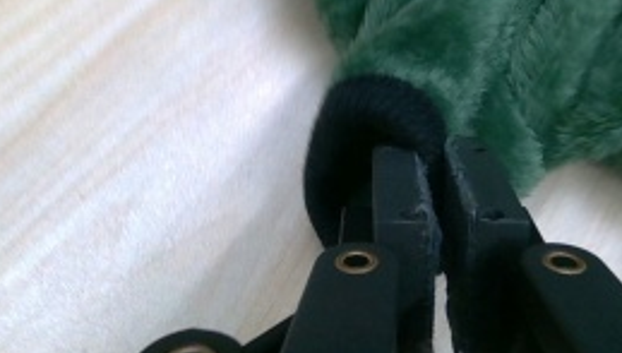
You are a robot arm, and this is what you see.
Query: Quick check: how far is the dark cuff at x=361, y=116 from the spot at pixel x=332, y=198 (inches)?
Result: 0.7 in
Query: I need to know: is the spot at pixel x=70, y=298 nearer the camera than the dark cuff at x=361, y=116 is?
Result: no
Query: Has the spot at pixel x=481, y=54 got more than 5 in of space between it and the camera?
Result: no
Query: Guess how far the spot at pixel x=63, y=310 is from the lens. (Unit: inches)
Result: 4.8 in
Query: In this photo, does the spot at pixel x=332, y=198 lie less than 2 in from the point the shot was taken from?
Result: no
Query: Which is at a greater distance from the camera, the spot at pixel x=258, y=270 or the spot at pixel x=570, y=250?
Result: the spot at pixel x=258, y=270
